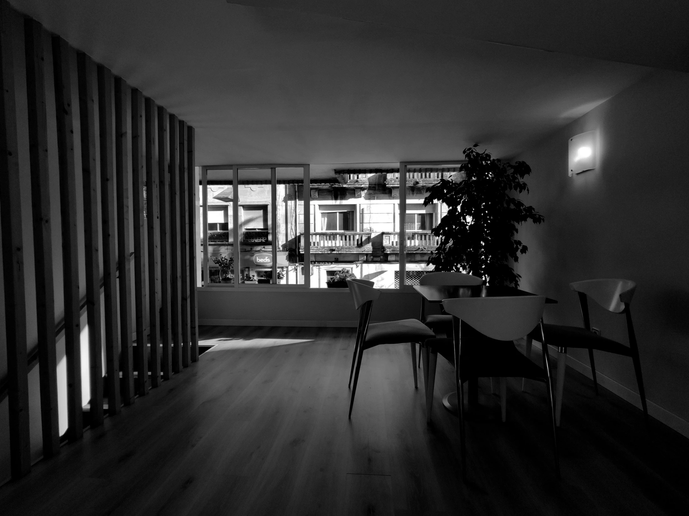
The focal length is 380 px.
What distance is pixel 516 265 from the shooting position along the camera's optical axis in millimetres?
5022

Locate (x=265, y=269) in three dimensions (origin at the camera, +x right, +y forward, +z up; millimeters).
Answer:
(-1184, 5676, -171)

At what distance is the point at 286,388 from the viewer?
3.11 m

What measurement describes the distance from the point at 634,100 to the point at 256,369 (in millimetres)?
3795

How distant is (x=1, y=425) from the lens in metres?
2.40

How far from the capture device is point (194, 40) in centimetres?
217

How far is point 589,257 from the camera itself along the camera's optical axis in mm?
3358

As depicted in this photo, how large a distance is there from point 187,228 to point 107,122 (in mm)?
1278

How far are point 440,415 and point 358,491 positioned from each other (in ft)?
3.34

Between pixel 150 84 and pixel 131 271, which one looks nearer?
pixel 150 84

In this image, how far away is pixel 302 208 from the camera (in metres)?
5.63

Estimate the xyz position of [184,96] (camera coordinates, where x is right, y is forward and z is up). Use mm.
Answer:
(-1277, 3004, 1286)

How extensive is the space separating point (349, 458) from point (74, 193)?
226 cm

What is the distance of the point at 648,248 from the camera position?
2.66 m

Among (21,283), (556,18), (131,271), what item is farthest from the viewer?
(131,271)

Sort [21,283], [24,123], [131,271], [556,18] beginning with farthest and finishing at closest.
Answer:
1. [131,271]
2. [24,123]
3. [21,283]
4. [556,18]

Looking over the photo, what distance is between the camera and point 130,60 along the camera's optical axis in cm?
244

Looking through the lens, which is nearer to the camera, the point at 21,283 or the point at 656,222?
the point at 21,283

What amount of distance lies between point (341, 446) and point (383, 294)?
11.0 feet

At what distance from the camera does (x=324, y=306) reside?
5.51 meters

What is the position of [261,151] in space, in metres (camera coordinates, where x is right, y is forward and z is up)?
(-1.06, 4.79, 1.35)

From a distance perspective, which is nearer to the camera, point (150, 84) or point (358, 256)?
point (150, 84)

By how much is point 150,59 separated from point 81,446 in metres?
2.42
